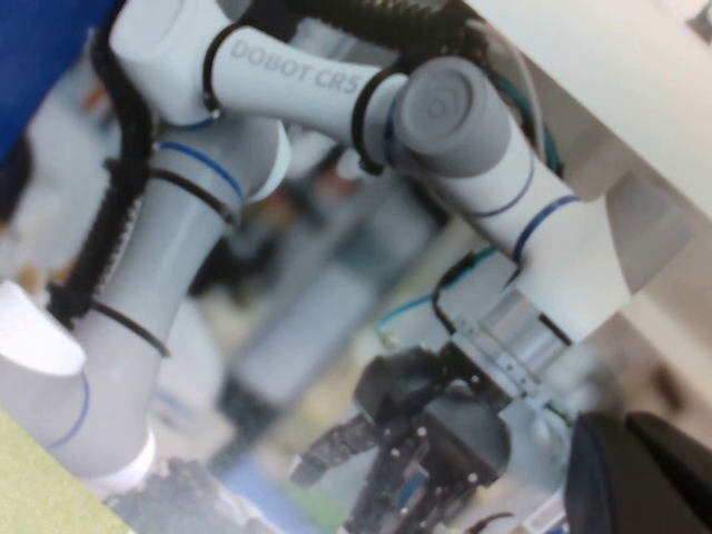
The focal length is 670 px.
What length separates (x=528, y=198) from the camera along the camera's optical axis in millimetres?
109

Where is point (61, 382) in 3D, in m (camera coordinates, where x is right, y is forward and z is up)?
(-0.057, 0.133, -0.020)

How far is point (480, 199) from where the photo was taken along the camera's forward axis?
0.355ft

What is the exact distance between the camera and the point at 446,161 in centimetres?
10.1

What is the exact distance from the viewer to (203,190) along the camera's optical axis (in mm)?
126

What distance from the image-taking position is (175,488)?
0.14m

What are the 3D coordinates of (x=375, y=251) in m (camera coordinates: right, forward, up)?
(0.004, 0.126, 0.005)

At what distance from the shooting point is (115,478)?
0.14 meters

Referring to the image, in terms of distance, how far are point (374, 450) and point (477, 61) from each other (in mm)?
73

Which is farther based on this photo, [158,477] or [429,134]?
[158,477]

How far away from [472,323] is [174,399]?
63 mm

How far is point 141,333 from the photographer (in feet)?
0.43

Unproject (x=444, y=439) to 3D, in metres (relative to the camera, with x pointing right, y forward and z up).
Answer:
(0.016, 0.123, -0.029)

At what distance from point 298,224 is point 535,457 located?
6.1cm

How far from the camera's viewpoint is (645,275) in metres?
0.11

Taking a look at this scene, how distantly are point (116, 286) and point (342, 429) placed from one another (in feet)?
0.17

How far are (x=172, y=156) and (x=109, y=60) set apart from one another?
0.079 ft

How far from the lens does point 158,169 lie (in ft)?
0.42
